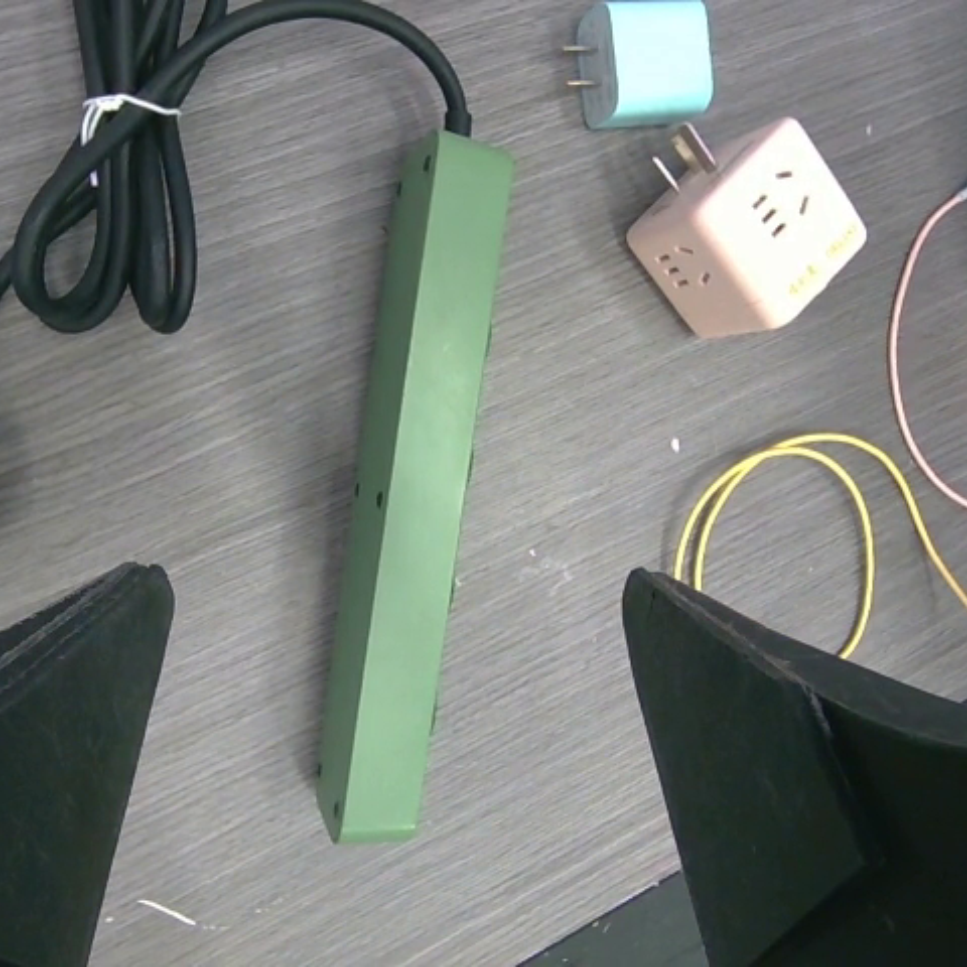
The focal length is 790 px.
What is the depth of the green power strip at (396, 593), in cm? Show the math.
True span: about 24.0 cm
Edges: (362, 840), (460, 138)
Apparent span = sqrt((460 - 362)^2 + (840 - 138)^2) = 709 px
Depth = focal length * true span / apparent span = 790 * 24.0 / 709 = 26.7 cm
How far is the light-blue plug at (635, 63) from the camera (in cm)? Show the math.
True span: about 4.9 cm
Edges: (578, 68), (709, 57)
Apparent span = sqrt((709 - 578)^2 + (68 - 57)^2) = 131 px
Depth = focal length * true span / apparent span = 790 * 4.9 / 131 = 29.5 cm
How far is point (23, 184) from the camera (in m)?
0.27
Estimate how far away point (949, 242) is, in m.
0.38
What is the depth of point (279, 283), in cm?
29.1
